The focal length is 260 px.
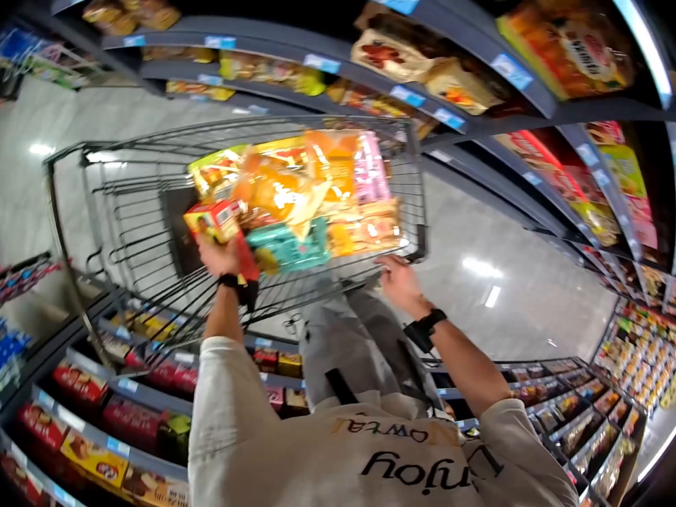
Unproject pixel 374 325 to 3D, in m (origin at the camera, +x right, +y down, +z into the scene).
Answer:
(0.127, 0.250, 0.868)

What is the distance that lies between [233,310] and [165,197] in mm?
337

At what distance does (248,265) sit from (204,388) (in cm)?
41.8

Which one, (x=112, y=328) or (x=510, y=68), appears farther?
(x=112, y=328)

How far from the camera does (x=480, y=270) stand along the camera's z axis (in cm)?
165.7

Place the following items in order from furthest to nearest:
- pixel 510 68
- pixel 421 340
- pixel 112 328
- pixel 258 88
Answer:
pixel 112 328 → pixel 258 88 → pixel 421 340 → pixel 510 68

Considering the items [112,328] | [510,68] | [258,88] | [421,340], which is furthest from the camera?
[112,328]

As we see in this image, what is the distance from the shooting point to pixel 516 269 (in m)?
1.771

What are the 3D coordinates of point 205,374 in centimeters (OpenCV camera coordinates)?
(-17.9, 16.6, 29.1)

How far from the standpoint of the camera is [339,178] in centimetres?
57.3

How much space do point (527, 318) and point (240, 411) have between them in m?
2.723

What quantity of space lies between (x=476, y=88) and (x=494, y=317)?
6.524 feet

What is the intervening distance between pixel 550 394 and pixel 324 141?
233.5 cm

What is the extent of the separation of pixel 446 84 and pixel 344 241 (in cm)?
49.0

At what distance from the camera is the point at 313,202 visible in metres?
0.566

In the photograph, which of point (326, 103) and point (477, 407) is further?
point (326, 103)

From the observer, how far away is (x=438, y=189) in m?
1.236

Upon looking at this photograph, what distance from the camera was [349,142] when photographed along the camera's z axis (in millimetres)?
573

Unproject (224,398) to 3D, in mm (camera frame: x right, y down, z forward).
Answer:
(-140, 181, 263)

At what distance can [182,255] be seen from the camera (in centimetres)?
56.9

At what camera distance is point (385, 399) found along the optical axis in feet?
1.521

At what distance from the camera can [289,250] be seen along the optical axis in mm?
673
